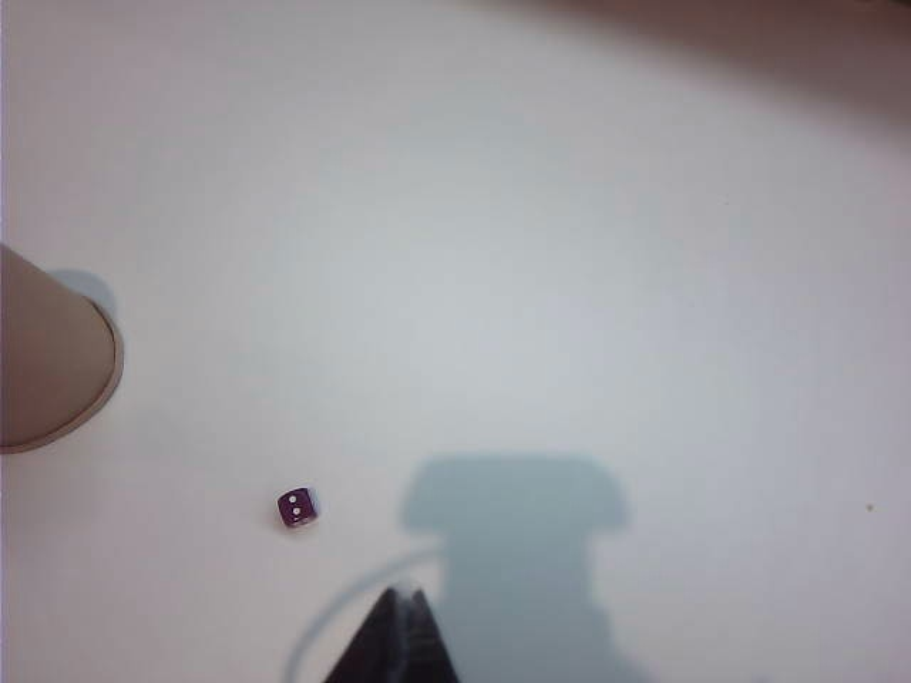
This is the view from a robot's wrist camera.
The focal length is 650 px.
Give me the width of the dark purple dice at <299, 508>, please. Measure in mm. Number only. 15
